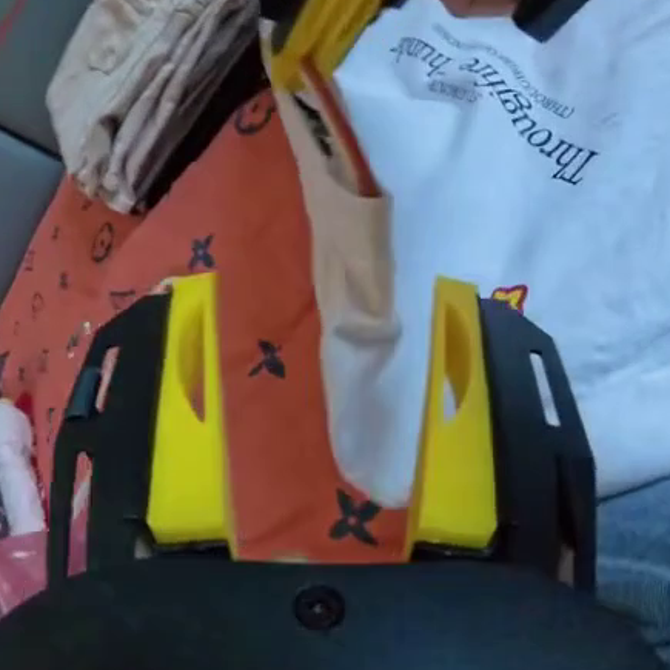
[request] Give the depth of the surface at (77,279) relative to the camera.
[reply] 78.4 centimeters
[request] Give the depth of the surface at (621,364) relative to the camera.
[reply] 22.4 centimeters
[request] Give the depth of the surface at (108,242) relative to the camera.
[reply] 71.7 centimeters
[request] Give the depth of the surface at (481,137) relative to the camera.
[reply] 32.2 centimeters
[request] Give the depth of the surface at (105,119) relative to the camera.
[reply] 49.5 centimeters
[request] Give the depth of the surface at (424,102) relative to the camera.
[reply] 36.0 centimeters
